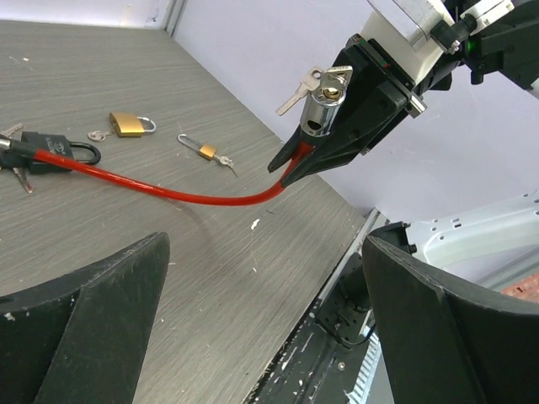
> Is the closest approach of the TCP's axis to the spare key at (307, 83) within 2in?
Yes
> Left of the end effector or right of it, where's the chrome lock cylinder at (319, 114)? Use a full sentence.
Measured against the claw, the chrome lock cylinder at (319, 114) lies right.
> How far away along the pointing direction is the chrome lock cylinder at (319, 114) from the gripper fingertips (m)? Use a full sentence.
The approach-axis offset between the TCP and the chrome lock cylinder at (319, 114) is 0.107m.
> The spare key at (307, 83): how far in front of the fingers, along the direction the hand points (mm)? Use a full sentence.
Along the gripper's pointing direction, the spare key at (307, 83) lies ahead of the fingertips by 113mm.
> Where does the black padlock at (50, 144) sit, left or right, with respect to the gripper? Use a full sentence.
Relative to the gripper, the black padlock at (50, 144) is on the left.
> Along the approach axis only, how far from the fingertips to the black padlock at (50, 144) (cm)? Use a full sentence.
The axial distance from the jaws to the black padlock at (50, 144) is 24.2cm.
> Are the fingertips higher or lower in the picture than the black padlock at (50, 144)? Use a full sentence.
In the picture, the fingertips appear lower than the black padlock at (50, 144).
